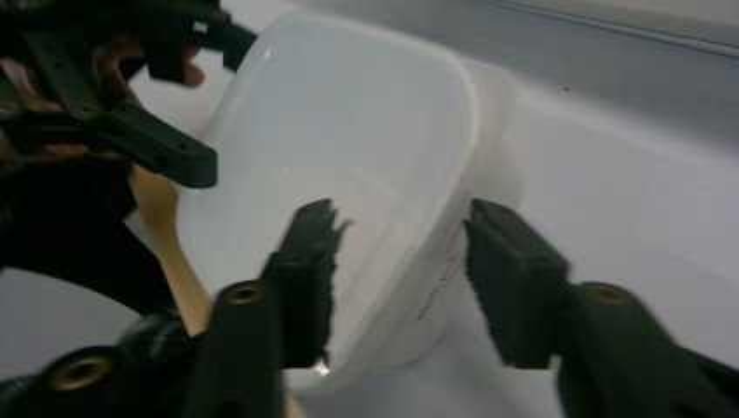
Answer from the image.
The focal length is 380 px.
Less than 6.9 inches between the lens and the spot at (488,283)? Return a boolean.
true
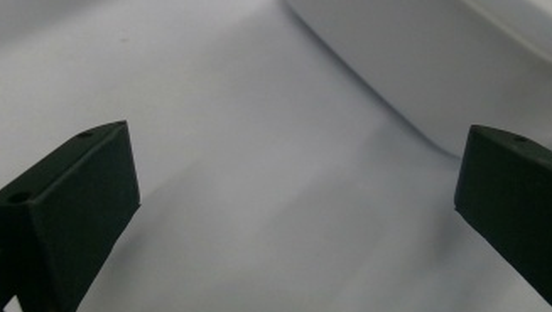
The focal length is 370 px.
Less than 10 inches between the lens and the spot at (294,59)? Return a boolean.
true
